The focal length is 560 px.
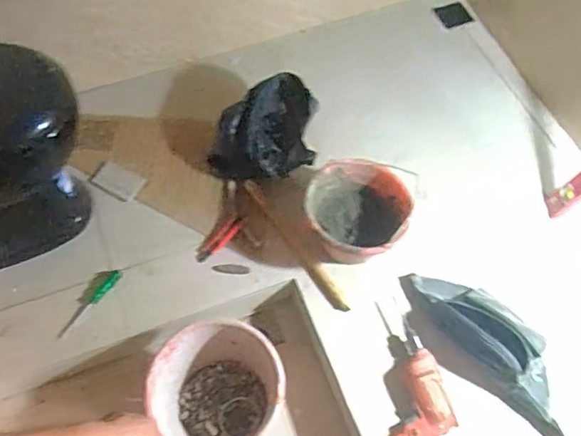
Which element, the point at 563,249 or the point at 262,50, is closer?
the point at 563,249

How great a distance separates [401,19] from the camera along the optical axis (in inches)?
75.98

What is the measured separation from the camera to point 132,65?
1730 mm

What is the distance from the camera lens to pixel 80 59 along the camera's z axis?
168.4cm

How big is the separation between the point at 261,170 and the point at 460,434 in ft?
2.530

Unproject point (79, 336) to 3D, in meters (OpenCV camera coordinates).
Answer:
(-0.493, 0.277, 1.309)

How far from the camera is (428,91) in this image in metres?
1.770

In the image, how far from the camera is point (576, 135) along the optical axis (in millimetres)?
1774

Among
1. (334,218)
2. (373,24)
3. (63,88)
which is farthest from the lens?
(373,24)

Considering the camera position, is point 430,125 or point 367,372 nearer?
point 367,372

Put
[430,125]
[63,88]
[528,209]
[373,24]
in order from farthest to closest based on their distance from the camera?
[373,24] > [430,125] > [528,209] > [63,88]

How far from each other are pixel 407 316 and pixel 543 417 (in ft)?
1.131

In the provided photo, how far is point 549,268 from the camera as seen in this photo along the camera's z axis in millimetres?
1461

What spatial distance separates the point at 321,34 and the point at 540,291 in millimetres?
1006

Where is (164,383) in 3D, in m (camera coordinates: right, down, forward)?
(-0.271, 0.358, 1.209)

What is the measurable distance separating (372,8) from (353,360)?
1222 millimetres

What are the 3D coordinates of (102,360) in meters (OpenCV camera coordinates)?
(-0.461, 0.349, 1.376)

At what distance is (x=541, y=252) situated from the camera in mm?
1483

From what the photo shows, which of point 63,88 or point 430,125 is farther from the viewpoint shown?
point 430,125

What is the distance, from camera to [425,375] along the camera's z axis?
1.184m

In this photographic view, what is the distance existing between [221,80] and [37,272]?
83.9 cm

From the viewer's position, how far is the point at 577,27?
68.22 inches

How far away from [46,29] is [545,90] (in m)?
1.562
